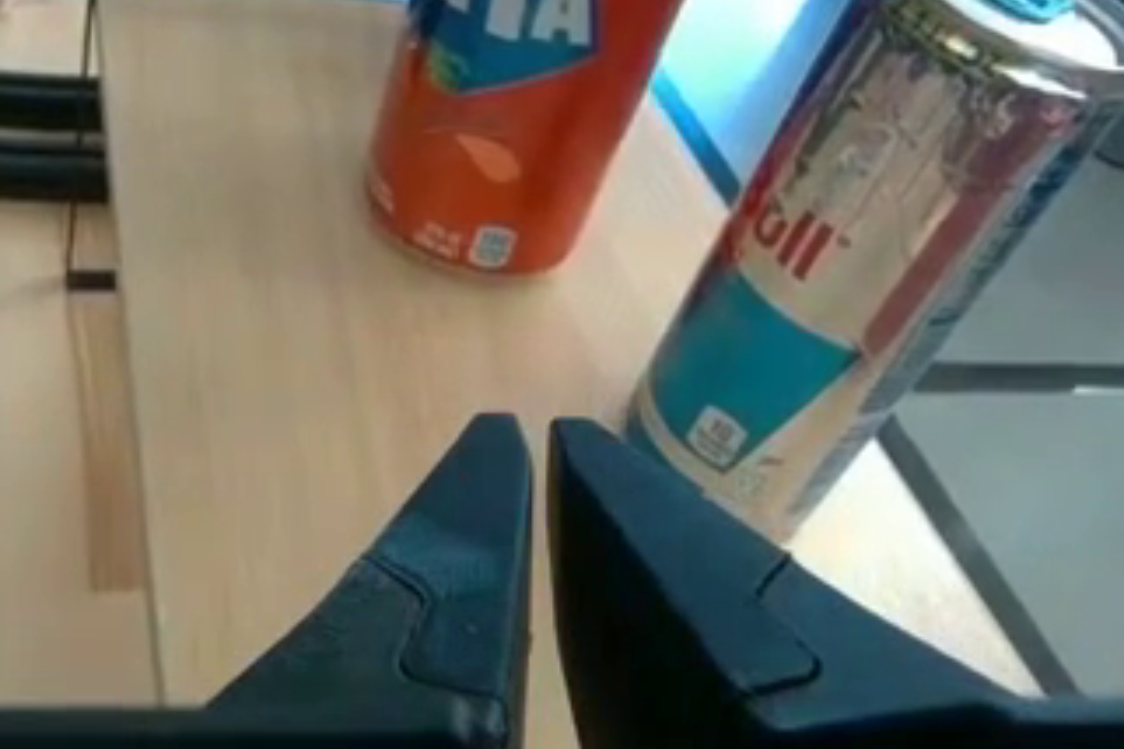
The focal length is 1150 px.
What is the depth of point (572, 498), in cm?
9.1
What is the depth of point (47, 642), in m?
0.359
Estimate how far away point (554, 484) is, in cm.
9.7
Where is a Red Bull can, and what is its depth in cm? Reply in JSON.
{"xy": [985, 61], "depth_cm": 19.1}
